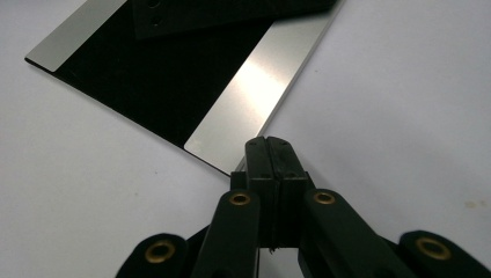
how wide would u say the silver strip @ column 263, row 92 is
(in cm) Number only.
2.9
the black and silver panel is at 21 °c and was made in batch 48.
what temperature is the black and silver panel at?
the black and silver panel is at 21 °c.
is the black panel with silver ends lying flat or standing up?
lying flat
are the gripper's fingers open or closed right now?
closed
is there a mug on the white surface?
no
